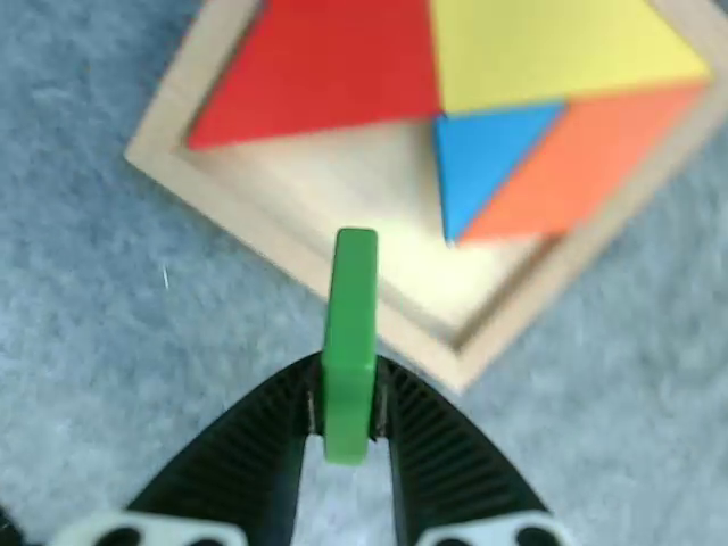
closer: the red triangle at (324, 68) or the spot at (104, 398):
the red triangle at (324, 68)
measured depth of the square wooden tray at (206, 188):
0.143 meters
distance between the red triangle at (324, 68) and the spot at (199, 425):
0.126 meters
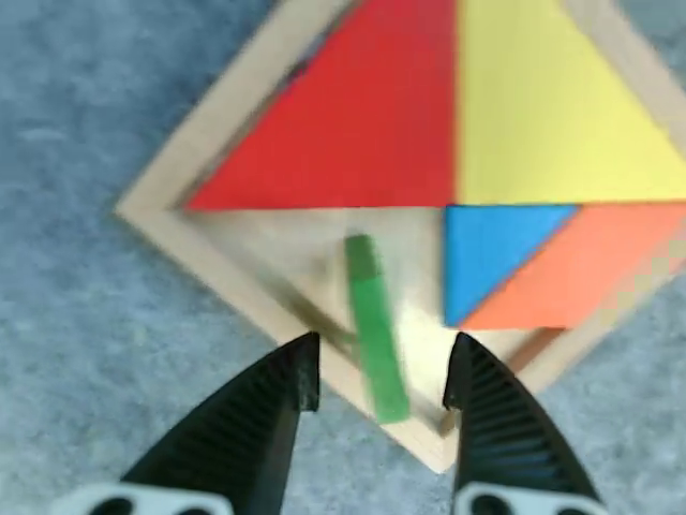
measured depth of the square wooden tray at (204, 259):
0.127 meters
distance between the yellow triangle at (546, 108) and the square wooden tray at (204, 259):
0.094 meters
